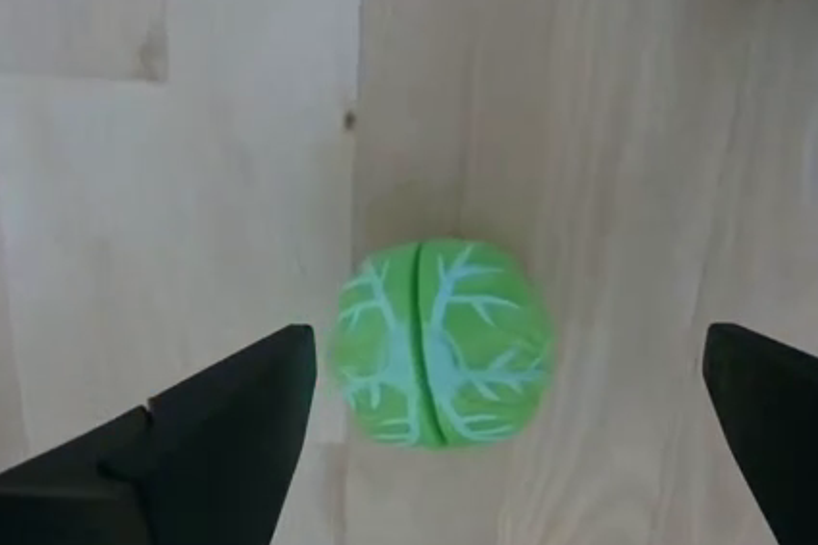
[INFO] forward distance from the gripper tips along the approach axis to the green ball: 16 mm
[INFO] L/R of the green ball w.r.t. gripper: Left
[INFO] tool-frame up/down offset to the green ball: Down 10 mm
